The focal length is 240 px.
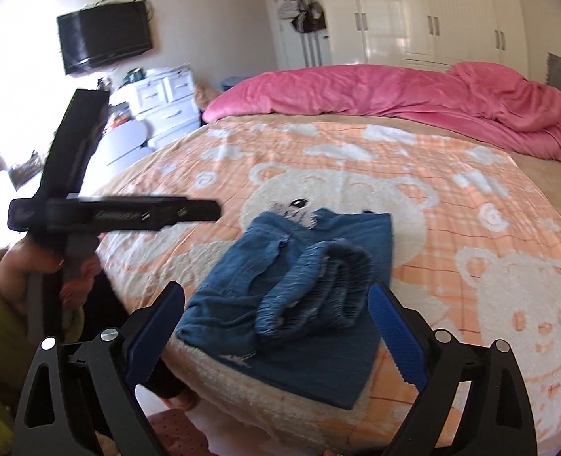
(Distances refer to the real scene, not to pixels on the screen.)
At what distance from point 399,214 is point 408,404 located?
0.884ft

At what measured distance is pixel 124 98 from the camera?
1.193 metres

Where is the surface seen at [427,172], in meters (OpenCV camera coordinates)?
(0.298, -0.109, 0.418)

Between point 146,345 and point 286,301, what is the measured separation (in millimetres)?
130

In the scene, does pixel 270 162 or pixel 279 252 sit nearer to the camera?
pixel 279 252

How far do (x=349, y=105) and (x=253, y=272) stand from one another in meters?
0.818

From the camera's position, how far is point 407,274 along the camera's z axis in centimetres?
25.2

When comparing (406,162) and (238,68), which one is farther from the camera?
(238,68)

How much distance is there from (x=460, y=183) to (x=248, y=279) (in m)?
0.432

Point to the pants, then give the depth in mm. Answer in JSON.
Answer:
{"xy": [287, 308], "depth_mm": 190}

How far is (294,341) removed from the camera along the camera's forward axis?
0.668ft

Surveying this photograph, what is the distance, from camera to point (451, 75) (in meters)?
0.670

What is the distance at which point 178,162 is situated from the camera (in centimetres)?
63.2

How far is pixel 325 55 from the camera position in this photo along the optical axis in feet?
8.802

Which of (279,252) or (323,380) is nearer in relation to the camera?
(323,380)

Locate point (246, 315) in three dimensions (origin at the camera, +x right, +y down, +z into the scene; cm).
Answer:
(-2.8, 7.4, 19.5)

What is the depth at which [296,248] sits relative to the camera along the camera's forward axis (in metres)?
0.254

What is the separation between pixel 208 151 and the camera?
0.659m
